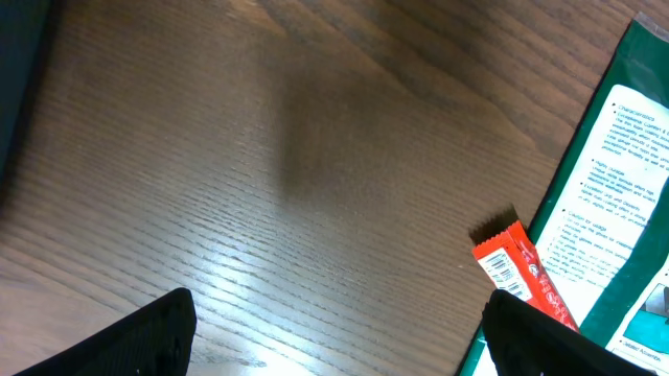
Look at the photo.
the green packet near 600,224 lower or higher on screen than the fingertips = higher
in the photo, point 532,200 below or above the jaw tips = above
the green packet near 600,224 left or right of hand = right
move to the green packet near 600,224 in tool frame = 6.1 inches right, 1.3 inches down and 3.8 inches forward
